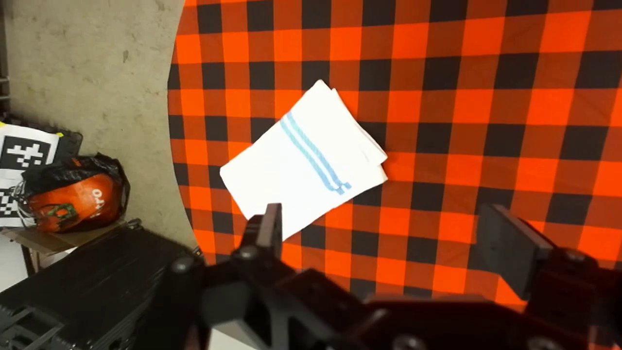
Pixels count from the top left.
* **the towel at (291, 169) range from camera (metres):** 0.53
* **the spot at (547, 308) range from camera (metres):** 0.09
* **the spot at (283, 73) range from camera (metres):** 0.51
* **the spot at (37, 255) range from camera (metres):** 1.48
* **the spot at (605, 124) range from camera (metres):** 0.40
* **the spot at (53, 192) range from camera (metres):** 1.45
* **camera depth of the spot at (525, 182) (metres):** 0.44
